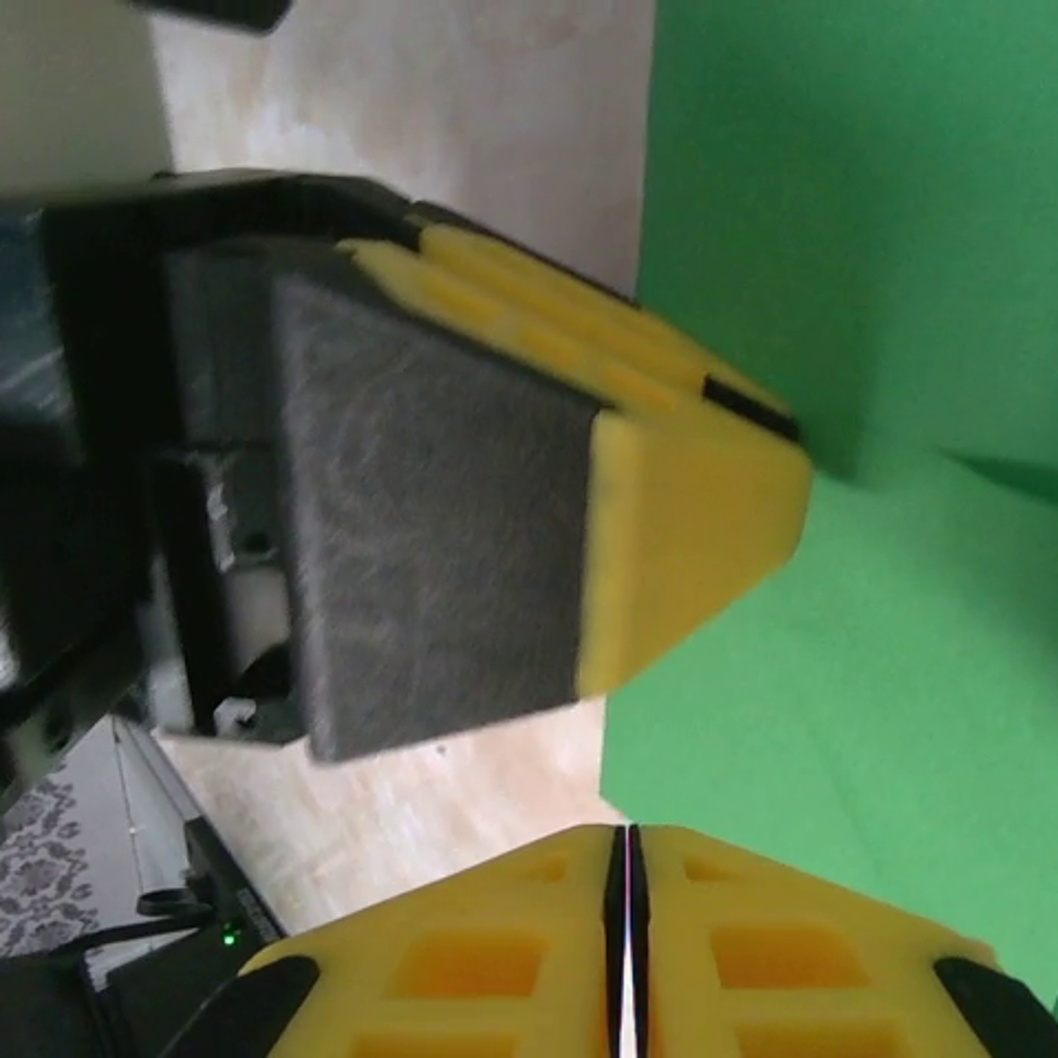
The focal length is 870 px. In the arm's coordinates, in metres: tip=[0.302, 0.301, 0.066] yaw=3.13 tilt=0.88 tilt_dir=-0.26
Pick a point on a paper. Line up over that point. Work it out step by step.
Paper: pixel (979, 287)
Where the gripper would land: (905, 717)
Error right in the image: about 0.006 m
Error up in the image: about 0.061 m
Image right, in the arm's axes = (cos(yaw), sin(yaw)) = (cos(3.13), sin(3.13)) = (-1.000, 0.012)
Image up, in the arm's axes = (-sin(yaw), cos(yaw)) = (-0.012, -1.000)
Move = error right * image right + error up * image up = 0.006 * (-1.000, 0.012) + 0.061 * (-0.012, -1.000) = (-0.007, -0.061) m
New position = tip + move = (0.302, 0.301) + (-0.007, -0.061) = (0.295, 0.240) m
Distance to move = sqrt((-0.007)^2 + (-0.061)^2) = 0.061 m
Lined up already (within 0.02 m)? 0.061 >= 0.02, so no
